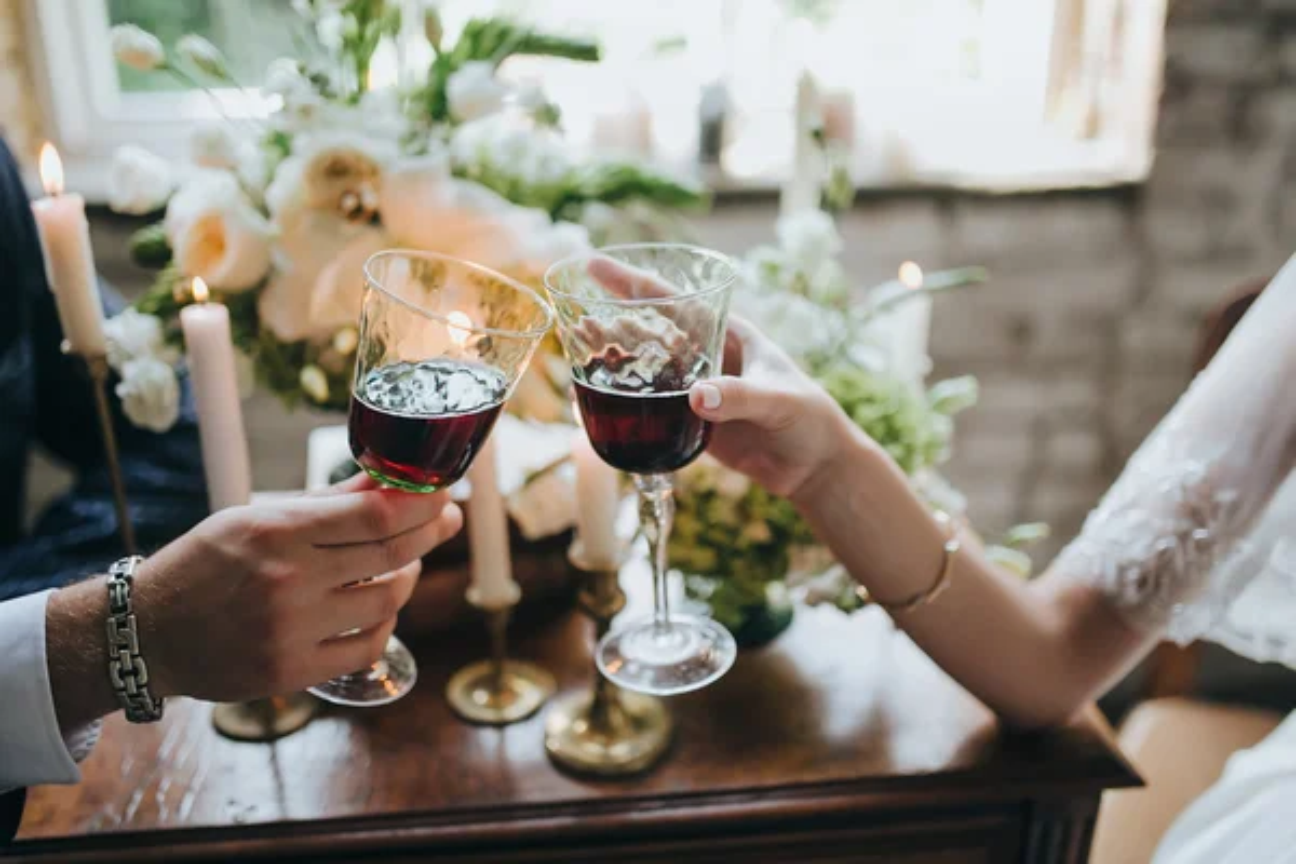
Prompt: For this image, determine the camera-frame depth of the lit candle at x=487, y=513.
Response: 0.875 metres.

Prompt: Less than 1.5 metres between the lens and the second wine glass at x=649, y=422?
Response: Yep.

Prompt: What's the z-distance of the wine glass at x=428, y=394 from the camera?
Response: 0.736 metres.

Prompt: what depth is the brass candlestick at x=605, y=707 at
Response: 0.885 metres.

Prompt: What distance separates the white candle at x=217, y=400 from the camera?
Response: 0.846 metres.

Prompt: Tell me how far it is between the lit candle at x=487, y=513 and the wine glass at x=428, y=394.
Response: 0.151 metres.

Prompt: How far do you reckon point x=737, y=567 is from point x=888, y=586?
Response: 0.080 metres.

